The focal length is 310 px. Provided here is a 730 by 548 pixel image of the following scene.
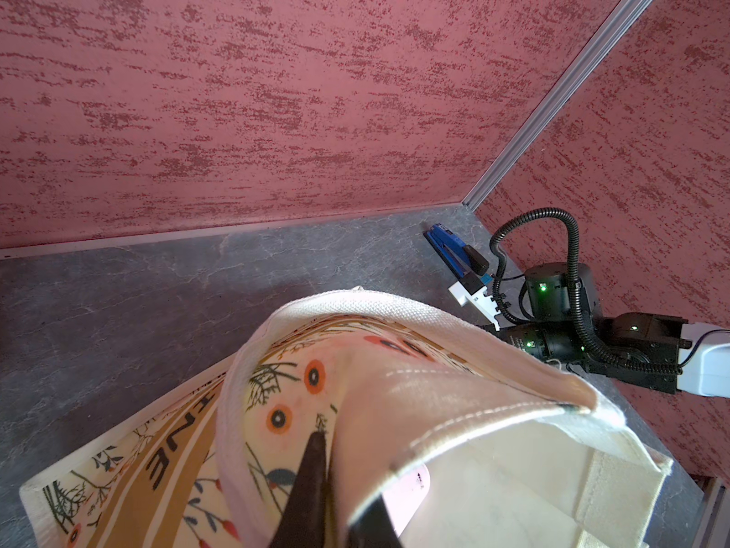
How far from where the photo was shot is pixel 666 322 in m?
0.395

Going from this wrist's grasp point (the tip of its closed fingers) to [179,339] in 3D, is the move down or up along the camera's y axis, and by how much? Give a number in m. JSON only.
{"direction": "down", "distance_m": 0.029}

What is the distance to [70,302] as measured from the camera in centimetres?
34.3

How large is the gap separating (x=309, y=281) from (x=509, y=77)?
1.749 feet

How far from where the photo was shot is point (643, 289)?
706 millimetres

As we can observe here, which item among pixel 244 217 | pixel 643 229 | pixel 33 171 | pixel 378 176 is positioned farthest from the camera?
pixel 643 229

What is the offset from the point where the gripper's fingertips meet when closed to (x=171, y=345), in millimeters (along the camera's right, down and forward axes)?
(-238, 35, 273)

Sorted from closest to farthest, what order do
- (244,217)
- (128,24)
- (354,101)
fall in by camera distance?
(128,24) → (354,101) → (244,217)

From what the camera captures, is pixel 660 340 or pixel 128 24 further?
pixel 660 340

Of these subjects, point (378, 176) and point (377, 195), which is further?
point (377, 195)

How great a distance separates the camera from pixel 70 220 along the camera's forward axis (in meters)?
0.380

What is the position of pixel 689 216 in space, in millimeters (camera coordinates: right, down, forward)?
(600, -101, 639)

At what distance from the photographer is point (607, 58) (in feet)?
2.243

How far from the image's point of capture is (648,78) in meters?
0.648

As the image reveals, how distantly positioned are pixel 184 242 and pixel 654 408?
98.3cm

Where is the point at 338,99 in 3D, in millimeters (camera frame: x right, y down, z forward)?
(-42, -241, 452)

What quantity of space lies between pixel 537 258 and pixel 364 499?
2.986ft

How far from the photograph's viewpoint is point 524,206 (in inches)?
33.53

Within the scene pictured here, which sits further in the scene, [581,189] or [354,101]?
[581,189]

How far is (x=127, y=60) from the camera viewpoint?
28.6 cm

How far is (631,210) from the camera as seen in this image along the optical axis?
698 mm

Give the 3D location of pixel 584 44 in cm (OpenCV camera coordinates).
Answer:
(44.3, -43.9, 67.6)

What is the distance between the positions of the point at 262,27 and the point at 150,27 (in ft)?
0.368

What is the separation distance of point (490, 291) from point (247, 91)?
1.794 feet

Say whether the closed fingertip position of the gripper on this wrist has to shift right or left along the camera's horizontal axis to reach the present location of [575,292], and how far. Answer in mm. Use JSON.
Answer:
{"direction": "right", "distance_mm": 264}

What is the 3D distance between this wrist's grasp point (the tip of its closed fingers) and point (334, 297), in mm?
93

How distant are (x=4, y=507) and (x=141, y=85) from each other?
0.396 meters
